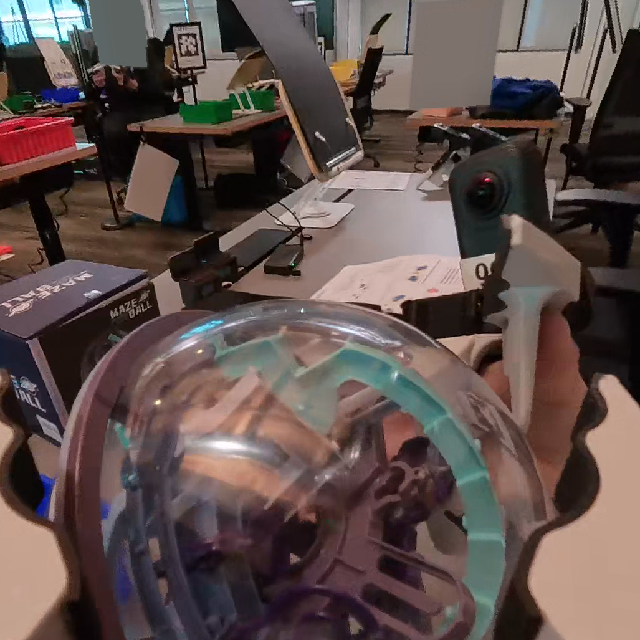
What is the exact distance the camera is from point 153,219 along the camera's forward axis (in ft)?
11.935

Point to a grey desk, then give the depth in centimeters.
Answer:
[367,237], 127.6 centimeters

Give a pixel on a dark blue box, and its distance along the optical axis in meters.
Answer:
[63, 321], 0.533 meters

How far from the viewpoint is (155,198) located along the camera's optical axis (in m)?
3.613

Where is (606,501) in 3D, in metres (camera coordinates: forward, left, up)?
(0.083, -0.048, -0.031)

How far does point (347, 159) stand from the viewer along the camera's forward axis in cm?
136.4

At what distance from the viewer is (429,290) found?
87.6cm

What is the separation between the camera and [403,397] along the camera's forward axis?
132mm

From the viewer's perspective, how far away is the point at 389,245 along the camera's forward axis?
1.218m

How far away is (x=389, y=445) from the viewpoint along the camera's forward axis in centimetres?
12.5

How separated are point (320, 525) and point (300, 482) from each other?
0.011m

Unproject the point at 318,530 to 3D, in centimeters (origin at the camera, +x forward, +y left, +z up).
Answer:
(11.1, 0.0, -5.0)

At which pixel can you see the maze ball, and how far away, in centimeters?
[296,502], 11.2 centimeters

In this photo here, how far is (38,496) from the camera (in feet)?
0.318
